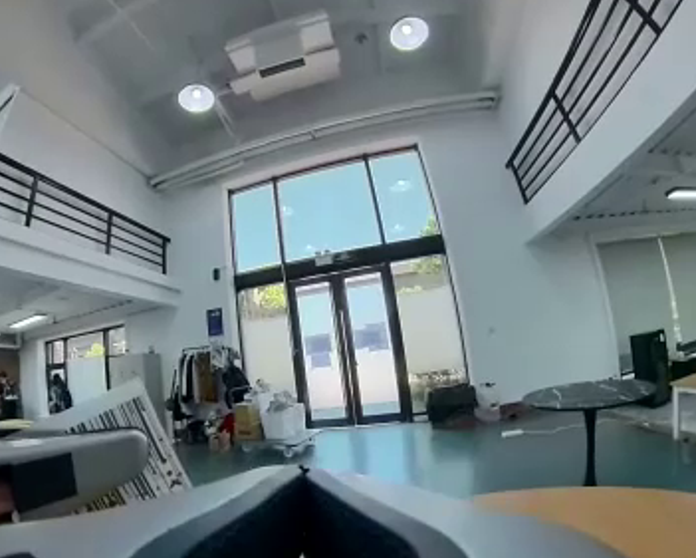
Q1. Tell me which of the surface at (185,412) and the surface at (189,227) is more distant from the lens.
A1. The surface at (189,227)

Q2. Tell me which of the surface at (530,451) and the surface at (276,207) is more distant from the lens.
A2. The surface at (276,207)

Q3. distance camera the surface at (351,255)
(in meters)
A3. ~4.53 metres

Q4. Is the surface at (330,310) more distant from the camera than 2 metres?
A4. Yes

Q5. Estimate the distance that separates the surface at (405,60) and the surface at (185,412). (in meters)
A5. ~6.42 metres

